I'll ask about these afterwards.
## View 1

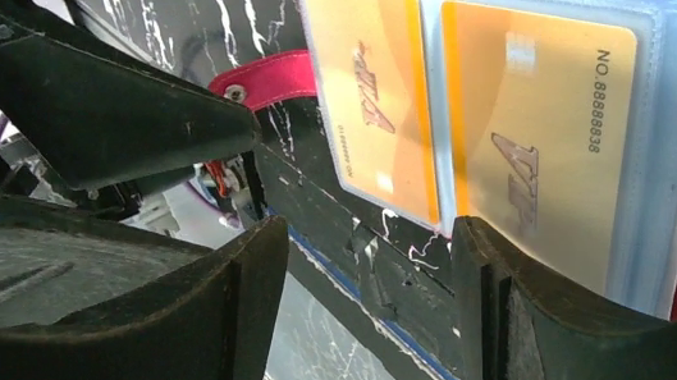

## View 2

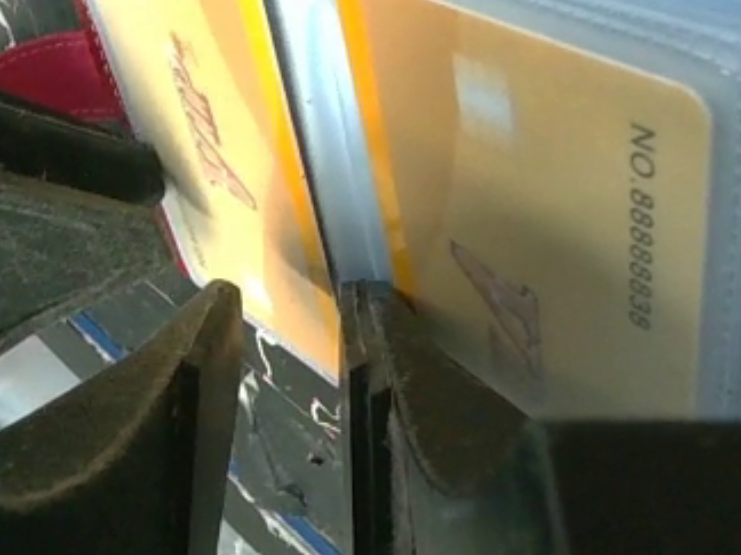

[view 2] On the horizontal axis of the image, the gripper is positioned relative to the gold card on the left.
